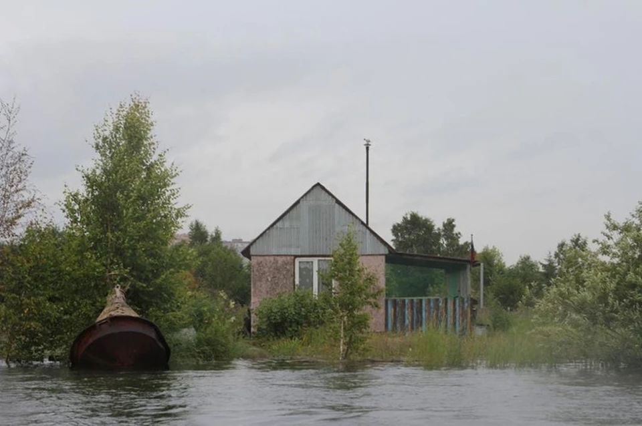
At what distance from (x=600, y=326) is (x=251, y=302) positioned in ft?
53.1

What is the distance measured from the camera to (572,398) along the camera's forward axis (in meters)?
15.3

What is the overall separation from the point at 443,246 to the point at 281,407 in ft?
168

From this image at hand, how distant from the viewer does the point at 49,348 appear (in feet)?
79.8

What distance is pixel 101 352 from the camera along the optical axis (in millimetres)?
21891

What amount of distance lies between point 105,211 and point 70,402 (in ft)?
38.9

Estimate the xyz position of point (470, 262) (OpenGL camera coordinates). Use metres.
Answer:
(5.47, -1.82, -35.09)

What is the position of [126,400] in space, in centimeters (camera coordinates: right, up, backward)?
(-313, -302, -1539)

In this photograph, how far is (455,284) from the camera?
4219cm

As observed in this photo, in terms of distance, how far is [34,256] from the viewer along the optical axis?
24.2 m

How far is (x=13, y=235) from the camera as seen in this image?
79.8 feet

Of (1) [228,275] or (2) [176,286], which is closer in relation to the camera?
(2) [176,286]

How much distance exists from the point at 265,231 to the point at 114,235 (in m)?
9.36

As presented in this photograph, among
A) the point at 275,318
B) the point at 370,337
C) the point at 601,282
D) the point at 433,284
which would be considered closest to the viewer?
the point at 601,282

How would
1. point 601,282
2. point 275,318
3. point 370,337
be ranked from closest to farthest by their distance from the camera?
point 601,282 < point 370,337 < point 275,318

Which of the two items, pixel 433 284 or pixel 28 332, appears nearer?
pixel 28 332

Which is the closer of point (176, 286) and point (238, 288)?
point (176, 286)

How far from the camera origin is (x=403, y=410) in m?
13.9

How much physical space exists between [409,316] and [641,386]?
16487 millimetres

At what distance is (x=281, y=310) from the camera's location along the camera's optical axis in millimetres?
30109

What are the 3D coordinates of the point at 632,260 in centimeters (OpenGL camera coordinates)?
(690, -106, -2120)

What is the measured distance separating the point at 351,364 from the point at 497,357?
3607 millimetres

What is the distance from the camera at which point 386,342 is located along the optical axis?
88.1 feet
